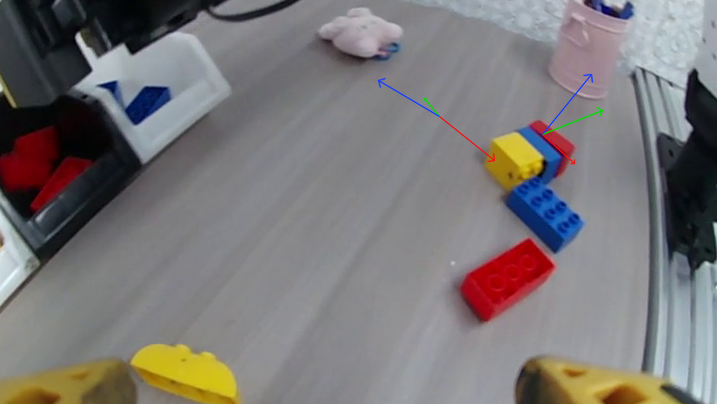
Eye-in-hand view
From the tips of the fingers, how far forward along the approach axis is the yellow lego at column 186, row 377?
Approximately 81 mm.
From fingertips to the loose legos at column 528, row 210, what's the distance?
Approximately 285 mm.
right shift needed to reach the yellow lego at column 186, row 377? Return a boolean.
False
